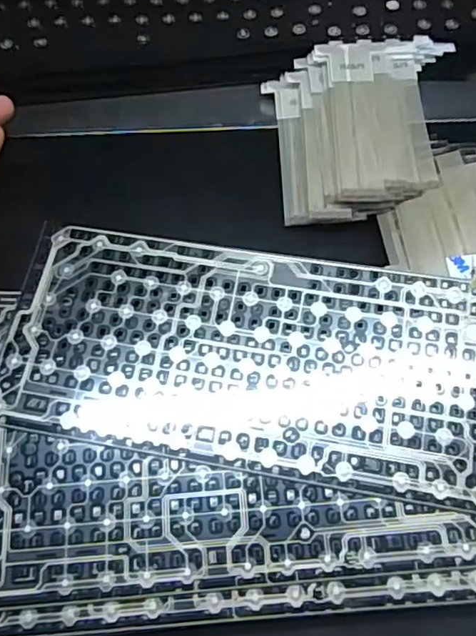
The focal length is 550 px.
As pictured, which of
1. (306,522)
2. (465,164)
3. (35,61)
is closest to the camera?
(306,522)

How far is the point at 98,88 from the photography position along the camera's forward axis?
0.377 m

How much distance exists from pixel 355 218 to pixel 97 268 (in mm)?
159

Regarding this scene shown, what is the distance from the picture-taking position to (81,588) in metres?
0.260

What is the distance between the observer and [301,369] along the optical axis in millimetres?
290

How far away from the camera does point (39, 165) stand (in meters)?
0.545

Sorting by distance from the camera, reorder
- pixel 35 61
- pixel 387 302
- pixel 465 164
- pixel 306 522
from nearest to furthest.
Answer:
pixel 306 522
pixel 387 302
pixel 465 164
pixel 35 61

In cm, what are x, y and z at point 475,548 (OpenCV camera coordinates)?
(11.3, 10.9, 26.0)

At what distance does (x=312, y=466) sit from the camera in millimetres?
273

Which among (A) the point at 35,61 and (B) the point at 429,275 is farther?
(A) the point at 35,61

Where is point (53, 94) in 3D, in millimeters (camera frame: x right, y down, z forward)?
(-123, -150, 368)

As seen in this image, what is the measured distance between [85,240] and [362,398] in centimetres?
18.0

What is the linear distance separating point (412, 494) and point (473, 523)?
0.102ft

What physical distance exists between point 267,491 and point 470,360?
0.125 m

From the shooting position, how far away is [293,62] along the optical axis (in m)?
0.375

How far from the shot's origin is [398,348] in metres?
0.288

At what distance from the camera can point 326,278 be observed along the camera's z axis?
0.304 m

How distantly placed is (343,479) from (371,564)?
4.0cm

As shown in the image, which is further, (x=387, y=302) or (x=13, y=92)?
(x=13, y=92)

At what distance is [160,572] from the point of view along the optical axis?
10.30 inches

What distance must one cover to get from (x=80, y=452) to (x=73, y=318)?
0.073 metres

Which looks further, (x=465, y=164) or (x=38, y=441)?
(x=465, y=164)

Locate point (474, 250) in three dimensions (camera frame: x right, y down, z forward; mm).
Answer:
(132, -38, 302)
